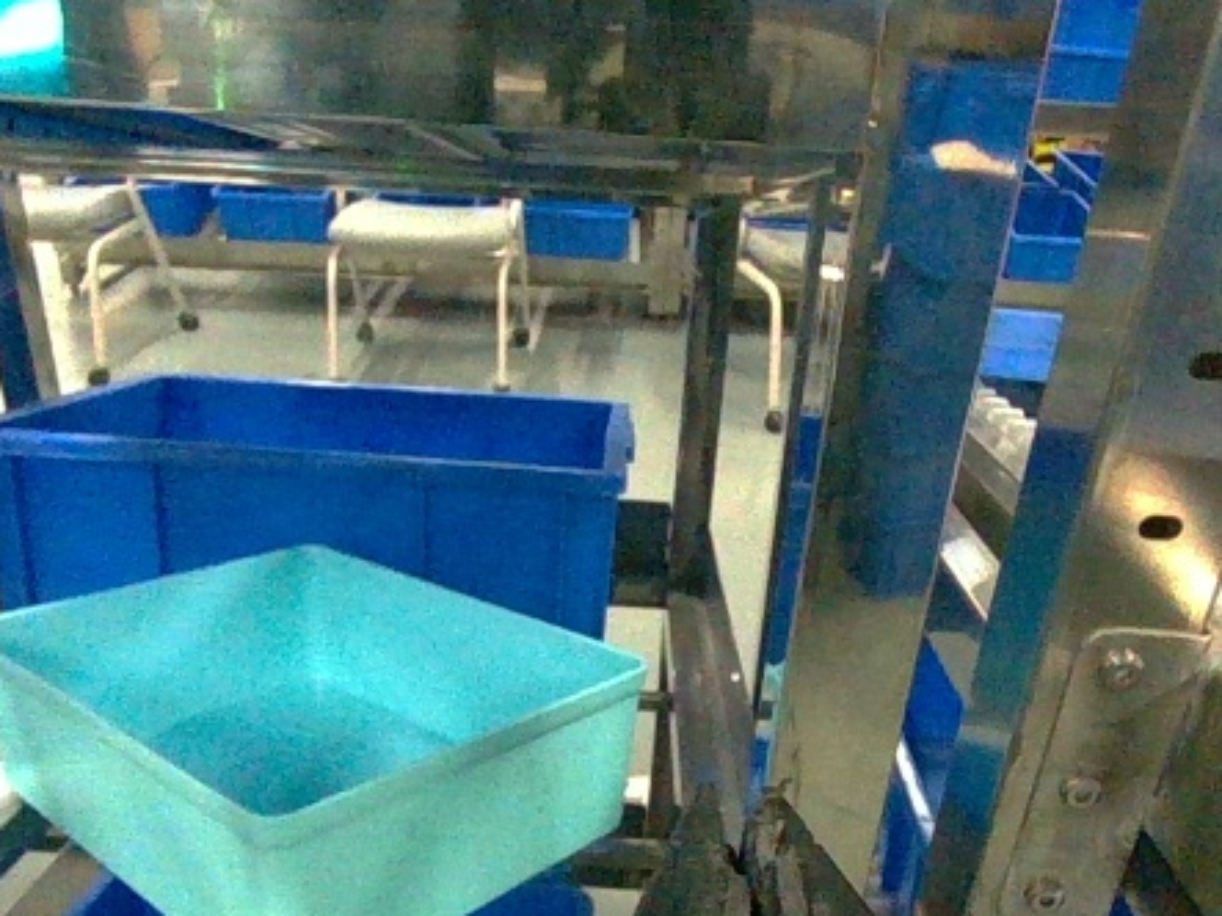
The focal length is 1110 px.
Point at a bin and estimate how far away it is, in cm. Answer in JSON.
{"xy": [285, 732], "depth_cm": 73.5}
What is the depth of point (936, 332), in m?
0.282
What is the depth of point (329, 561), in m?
0.785
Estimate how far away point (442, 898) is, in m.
0.544
